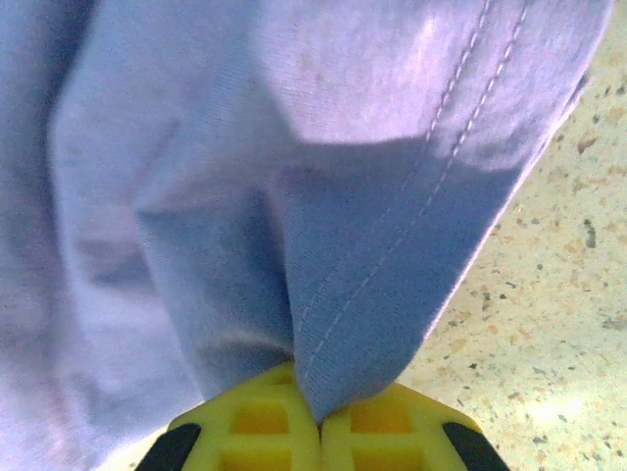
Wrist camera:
Find the difference in distance from the camera, pixel (154, 401) versus pixel (304, 104).
3 cm.

Where along the depth axis is the lavender shirt located at (245, 196), counting from the camera?
Options: 11 cm | 18 cm
11 cm

Depth of pixel (50, 81) from the viewer?
Options: 3 cm | 6 cm | 11 cm
11 cm

